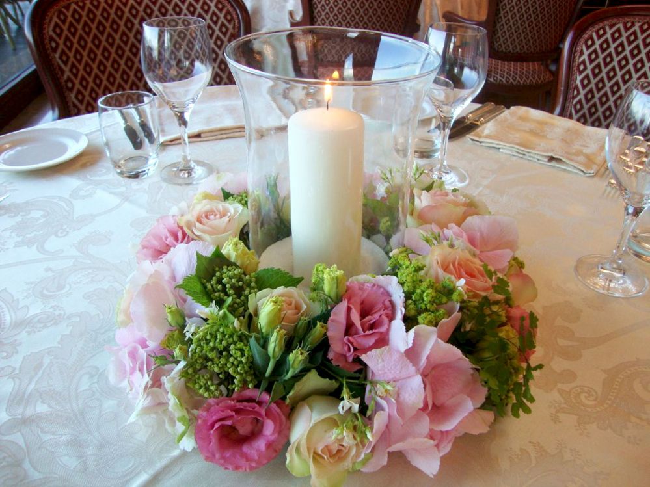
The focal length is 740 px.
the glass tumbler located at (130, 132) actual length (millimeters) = 113
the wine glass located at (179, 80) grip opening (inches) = 3
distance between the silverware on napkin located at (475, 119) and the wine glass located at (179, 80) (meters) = 0.44
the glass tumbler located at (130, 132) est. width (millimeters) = 75
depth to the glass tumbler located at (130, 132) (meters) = 0.96
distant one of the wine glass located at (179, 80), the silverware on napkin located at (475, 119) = silverware on napkin
